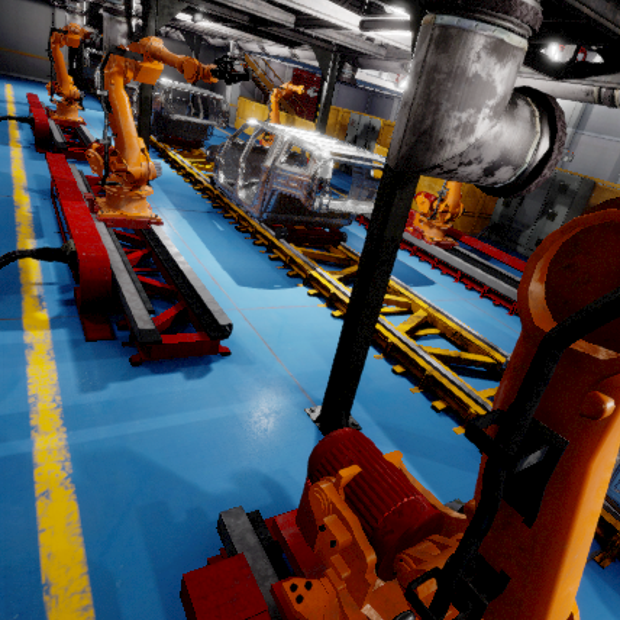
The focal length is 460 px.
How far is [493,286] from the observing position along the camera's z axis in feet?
25.2

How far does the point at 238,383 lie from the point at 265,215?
13.0ft

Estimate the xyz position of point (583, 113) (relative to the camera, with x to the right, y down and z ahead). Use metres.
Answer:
(15.11, -10.81, 24.56)

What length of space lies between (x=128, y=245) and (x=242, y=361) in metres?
3.15

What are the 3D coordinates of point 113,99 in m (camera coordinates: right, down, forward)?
(-2.26, -2.45, 5.63)

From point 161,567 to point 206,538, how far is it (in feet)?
0.94

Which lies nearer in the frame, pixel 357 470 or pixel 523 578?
pixel 523 578

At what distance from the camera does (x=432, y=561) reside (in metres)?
1.45

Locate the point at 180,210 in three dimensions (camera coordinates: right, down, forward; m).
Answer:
(-2.35, -1.82, 8.78)

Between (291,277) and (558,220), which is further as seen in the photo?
(558,220)

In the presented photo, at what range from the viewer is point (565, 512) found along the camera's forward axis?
3.21ft

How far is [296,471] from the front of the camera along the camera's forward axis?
11.1 ft

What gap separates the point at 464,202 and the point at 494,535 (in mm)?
12222

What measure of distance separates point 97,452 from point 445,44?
10.4 ft

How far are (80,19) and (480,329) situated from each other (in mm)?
14661

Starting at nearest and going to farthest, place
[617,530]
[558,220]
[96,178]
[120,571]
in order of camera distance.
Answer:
[120,571]
[617,530]
[96,178]
[558,220]

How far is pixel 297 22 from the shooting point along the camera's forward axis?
26.2ft

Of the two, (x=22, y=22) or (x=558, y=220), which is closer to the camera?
(x=558, y=220)

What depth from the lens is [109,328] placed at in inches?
183

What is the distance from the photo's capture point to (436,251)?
8.76m

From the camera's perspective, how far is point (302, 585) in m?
2.09

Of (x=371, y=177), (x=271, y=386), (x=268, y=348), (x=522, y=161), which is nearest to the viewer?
(x=522, y=161)

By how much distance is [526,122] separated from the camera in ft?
7.26
